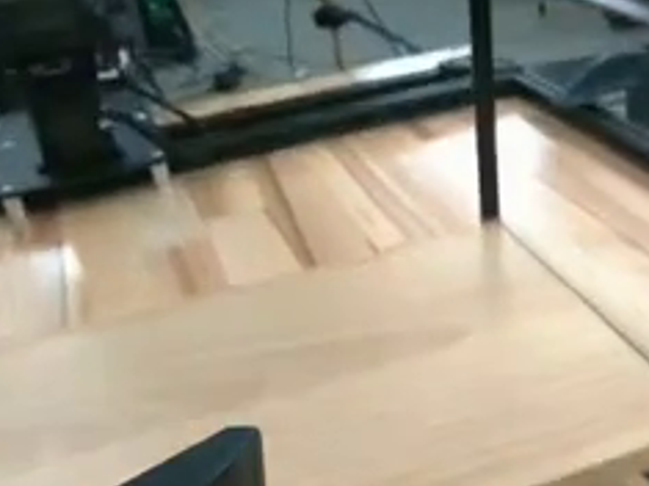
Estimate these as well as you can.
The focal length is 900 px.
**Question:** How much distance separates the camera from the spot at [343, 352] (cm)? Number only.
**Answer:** 39.1

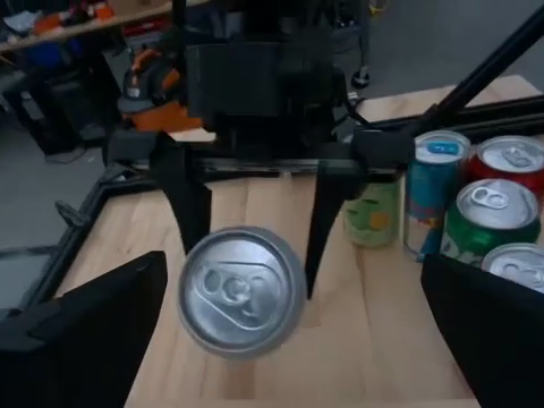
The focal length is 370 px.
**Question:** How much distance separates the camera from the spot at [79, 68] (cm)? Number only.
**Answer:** 256.3

